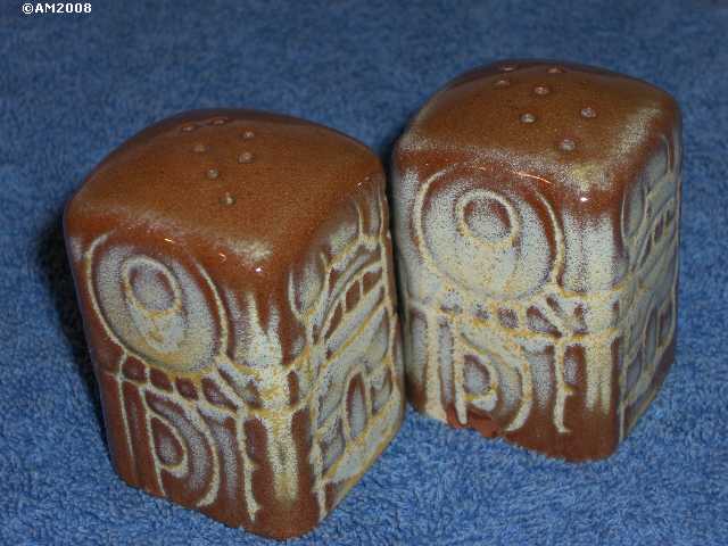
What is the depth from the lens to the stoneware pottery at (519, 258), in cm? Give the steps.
Opposite edges: (549, 62), (552, 457)
True size across the line of sight ≈ 8.8 cm
Size in the image = √((552 - 549)² + (457 - 62)²) = 395 px
Focal length ≈ 1950 px
Distance = focal length · true size / size in the image = 1950 · 8.8 / 395 = 43.4 cm
